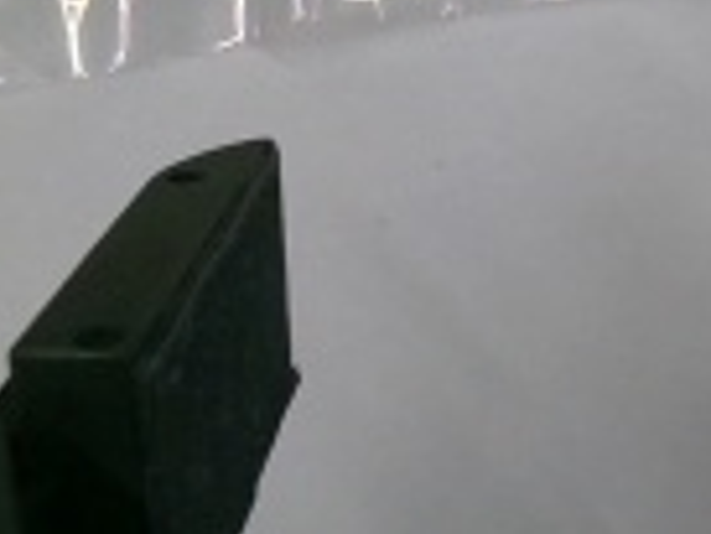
Q1. Straight-line distance, the spot at pixel (687, 12) to the spot at pixel (23, 80)?
a. 11cm
b. 17cm
A1. a.

Q2. depth of the spot at pixel (23, 80)
a. 2cm
b. 19cm
c. 10cm
d. 5cm
A2. b.

Q3. If I'm looking through this camera, how far away is the spot at pixel (454, 168)?
a. 30cm
b. 18cm
c. 10cm
d. 52cm
A3. b.

Q4. The spot at pixel (313, 49) and the spot at pixel (111, 381): which is further from the camera?
a. the spot at pixel (111, 381)
b. the spot at pixel (313, 49)
A4. b.

